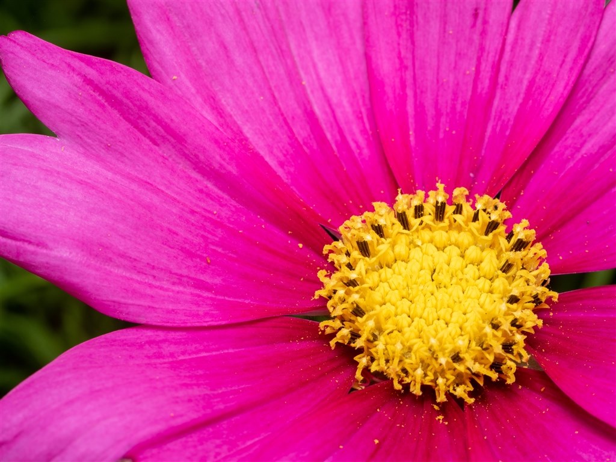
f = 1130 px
Find the distance between the flower disc florets and the camera. -> 2.8 in
depth of point (278, 9) -> 3.0 in
Using depth, how far is the flower disc florets located at (436, 292) from point (278, 9)? -> 0.9 in
Please report the distance between the lens and point (452, 384). -> 2.7 in
Tell me the distance from the viewpoint to point (265, 337). -> 2.8 in
distance camera point (539, 100) -> 2.9 in
